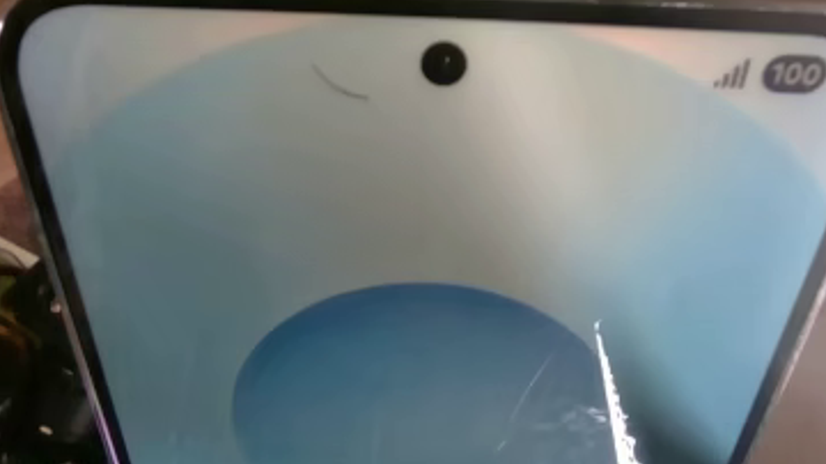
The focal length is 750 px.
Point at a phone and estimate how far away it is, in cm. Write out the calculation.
Location: (448, 214)
Edge pixels: (65, 313), (811, 313)
Apparent size = 811 - 65 = 746 px
True size: about 7.1 cm
Distance from the camera = focal length * true size / apparent size = 750 * 7.1 / 746 = 7.1 cm
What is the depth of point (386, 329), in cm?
7.1
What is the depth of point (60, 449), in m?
0.462
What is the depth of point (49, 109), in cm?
6.1
